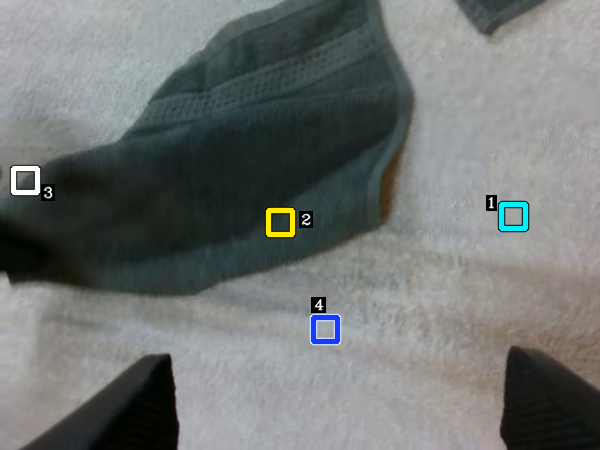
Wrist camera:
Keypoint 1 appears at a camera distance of 36.6 cm.
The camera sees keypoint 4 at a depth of 40.5 cm.
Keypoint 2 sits 41.1 cm from the camera.
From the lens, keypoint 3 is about 46.2 cm away.
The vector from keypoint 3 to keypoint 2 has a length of 21.6 cm.
